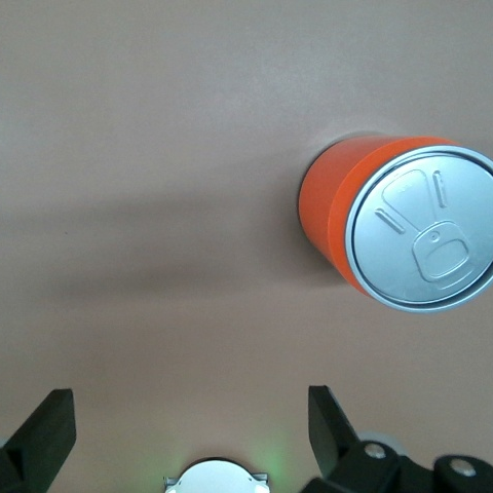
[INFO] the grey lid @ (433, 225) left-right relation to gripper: right
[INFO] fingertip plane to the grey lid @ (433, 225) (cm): 22
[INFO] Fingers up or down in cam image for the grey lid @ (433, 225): up
